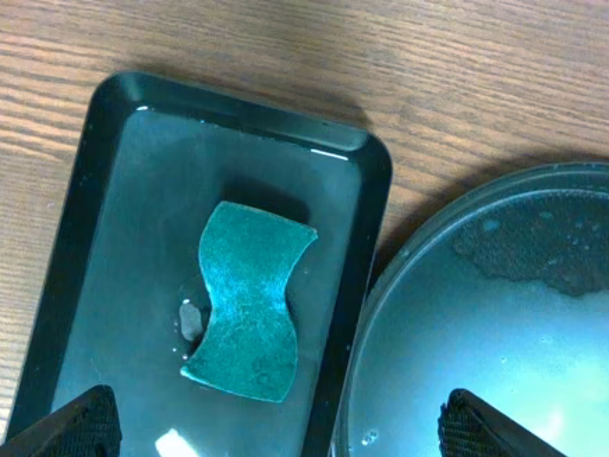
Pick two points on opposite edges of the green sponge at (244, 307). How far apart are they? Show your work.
Physical span ≈ 11.5 cm
Edges: (227, 393), (264, 210)
Span in pixels = √((264 - 227)² + (393 - 210)²) = 187 px
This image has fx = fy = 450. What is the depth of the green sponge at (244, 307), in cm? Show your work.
Depth = focal length · physical span / span in pixels = 450 · 11.5 / 187 = 27.7 cm
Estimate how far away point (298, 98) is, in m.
0.32
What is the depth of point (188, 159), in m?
0.31
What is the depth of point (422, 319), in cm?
31.5
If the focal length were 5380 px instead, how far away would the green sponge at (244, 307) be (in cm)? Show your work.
Depth = focal length · physical span / span in pixels = 5380 · 11.5 / 187 = 330.9 cm
